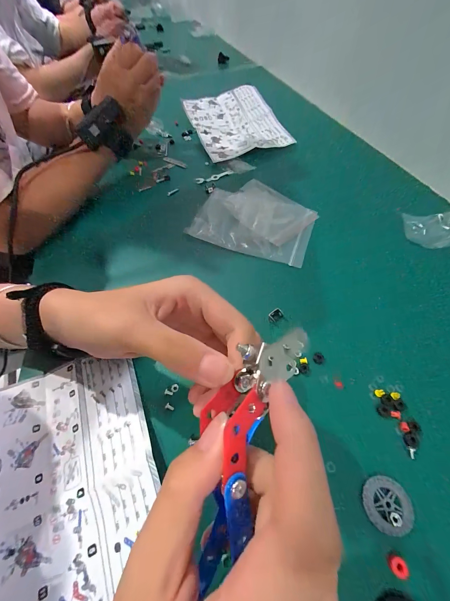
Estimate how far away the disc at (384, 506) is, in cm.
17.7
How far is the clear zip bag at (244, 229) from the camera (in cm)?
34.5
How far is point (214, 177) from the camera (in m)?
0.419
